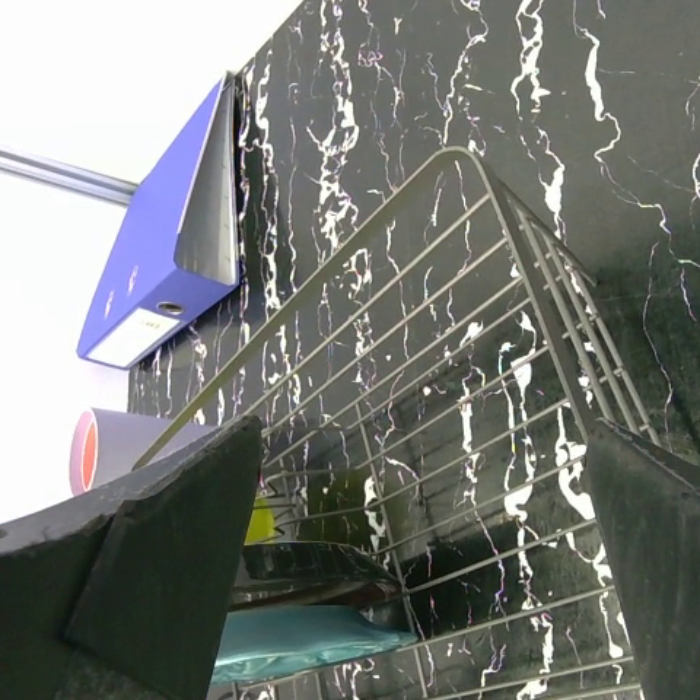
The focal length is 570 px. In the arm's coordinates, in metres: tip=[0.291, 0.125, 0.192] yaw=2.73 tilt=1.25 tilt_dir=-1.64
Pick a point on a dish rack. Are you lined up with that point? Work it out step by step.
Dish rack: pixel (445, 390)
Going straight down, the gripper lands at: (689, 456)
Error right in the picture: about -0.154 m
Error up in the picture: about 0.052 m
Picture right, in the arm's axes = (cos(yaw), sin(yaw)) = (cos(2.73), sin(2.73)) = (-0.916, 0.400)
Picture up, in the arm's axes = (-sin(yaw), cos(yaw)) = (-0.400, -0.916)
Move = error right * picture right + error up * picture up = -0.154 * (-0.916, 0.400) + 0.052 * (-0.400, -0.916) = (0.120, -0.109) m
New position = tip + move = (0.291, 0.125) + (0.120, -0.109) = (0.411, 0.016) m
Distance to move = sqrt(0.120^2 + (-0.109)^2) = 0.162 m
Lined up (within 0.02 m)? 0.162 >= 0.02, so no
